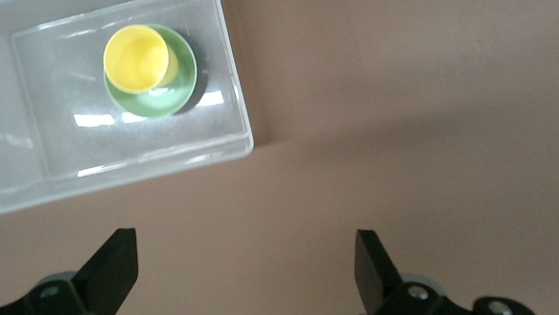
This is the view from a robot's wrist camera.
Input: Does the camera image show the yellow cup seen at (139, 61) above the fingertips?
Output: Yes.
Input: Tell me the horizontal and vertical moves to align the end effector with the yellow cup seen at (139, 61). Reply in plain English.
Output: I'd say 14.6 cm left and 9.7 cm up.
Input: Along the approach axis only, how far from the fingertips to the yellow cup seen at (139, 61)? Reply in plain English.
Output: 29.0 cm.
